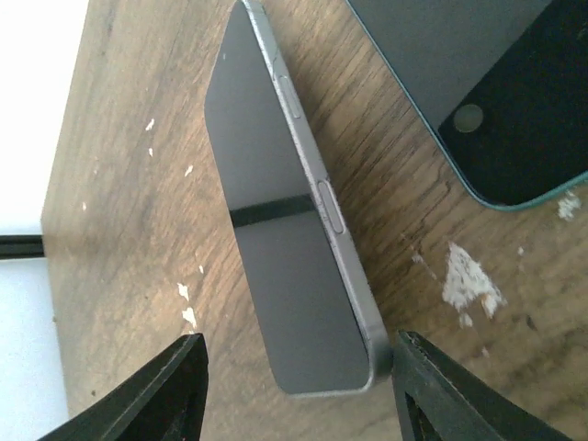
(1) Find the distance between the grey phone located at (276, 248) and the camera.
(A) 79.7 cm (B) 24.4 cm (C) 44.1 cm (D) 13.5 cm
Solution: D
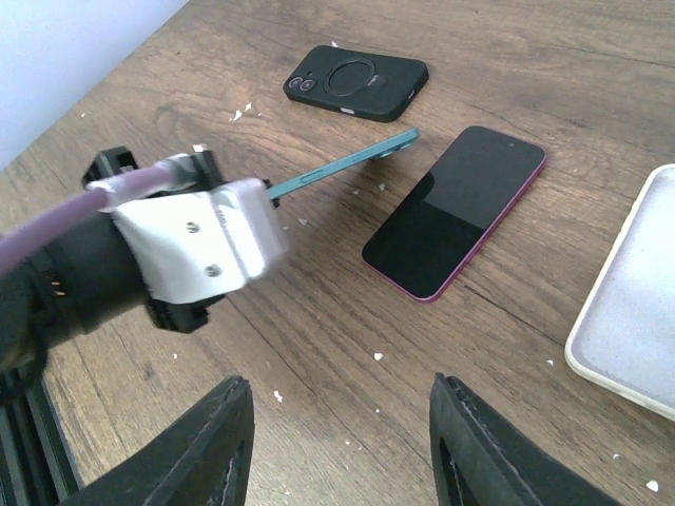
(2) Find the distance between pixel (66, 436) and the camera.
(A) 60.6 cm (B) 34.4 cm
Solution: B
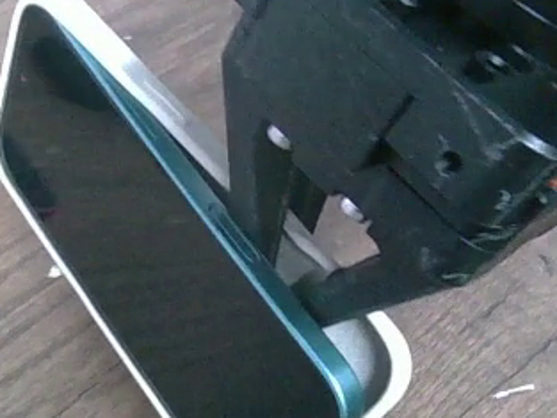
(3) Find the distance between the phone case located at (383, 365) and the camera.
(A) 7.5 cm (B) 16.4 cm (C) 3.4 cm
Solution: B
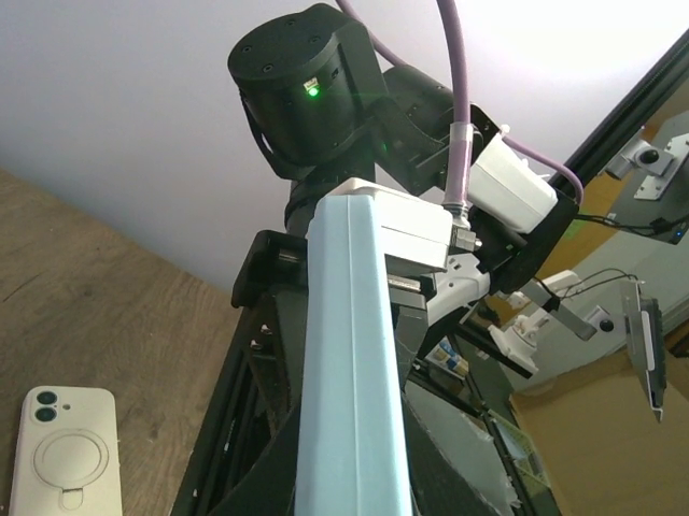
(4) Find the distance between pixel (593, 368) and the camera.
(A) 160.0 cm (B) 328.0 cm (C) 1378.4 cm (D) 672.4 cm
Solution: B
